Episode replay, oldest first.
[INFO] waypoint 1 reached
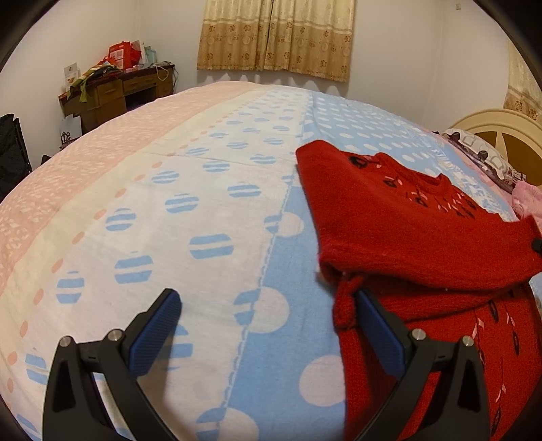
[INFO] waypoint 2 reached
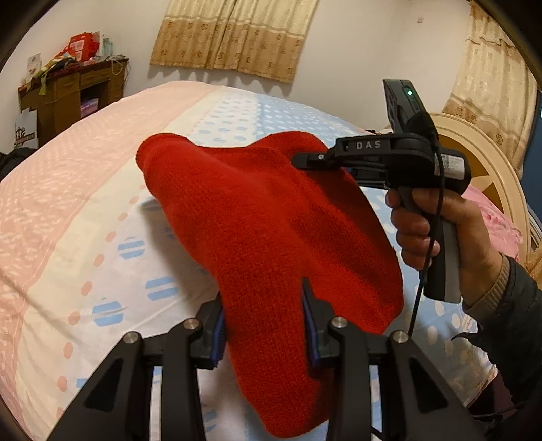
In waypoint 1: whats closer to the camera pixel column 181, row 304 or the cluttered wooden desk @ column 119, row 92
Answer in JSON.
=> {"estimate": "pixel column 181, row 304"}
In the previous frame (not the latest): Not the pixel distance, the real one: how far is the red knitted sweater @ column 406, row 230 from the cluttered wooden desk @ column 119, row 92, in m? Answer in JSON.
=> {"estimate_m": 1.90}
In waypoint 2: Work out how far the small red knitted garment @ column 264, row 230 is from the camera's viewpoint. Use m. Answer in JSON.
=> {"estimate_m": 0.10}
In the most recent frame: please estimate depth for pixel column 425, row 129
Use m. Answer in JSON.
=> {"estimate_m": 0.10}
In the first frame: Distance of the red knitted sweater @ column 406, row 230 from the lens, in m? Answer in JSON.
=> {"estimate_m": 0.12}
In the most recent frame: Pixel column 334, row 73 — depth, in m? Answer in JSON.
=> {"estimate_m": 1.66}
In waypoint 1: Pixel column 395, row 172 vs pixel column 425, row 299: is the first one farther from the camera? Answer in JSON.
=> {"estimate": true}
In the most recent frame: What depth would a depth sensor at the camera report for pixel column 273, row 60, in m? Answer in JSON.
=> {"estimate_m": 1.53}
